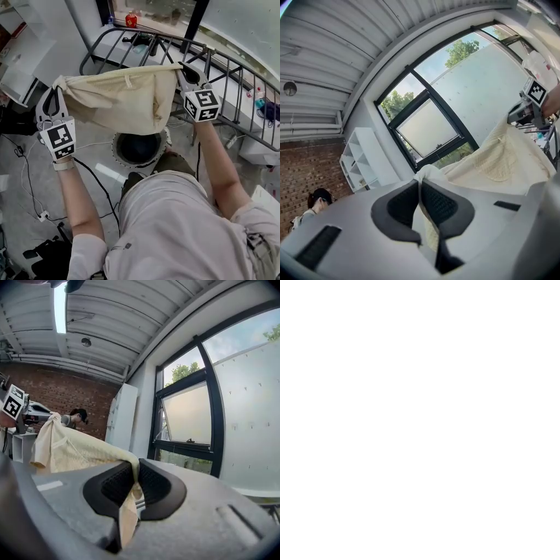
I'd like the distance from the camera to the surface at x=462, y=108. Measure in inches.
Seen from the camera, the surface at x=462, y=108 lies at a depth of 40 in.
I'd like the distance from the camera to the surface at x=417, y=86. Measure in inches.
Seen from the camera, the surface at x=417, y=86 lies at a depth of 47 in.
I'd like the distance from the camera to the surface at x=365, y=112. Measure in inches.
Seen from the camera, the surface at x=365, y=112 lies at a depth of 48 in.
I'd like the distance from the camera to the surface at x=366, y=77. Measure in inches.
Seen from the camera, the surface at x=366, y=77 lies at a depth of 40 in.
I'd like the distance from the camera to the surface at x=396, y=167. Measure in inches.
Seen from the camera, the surface at x=396, y=167 lies at a depth of 41 in.
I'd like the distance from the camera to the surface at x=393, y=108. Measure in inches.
Seen from the camera, the surface at x=393, y=108 lies at a depth of 56 in.
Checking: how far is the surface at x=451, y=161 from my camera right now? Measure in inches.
The surface at x=451, y=161 appears at a camera distance of 46 in.
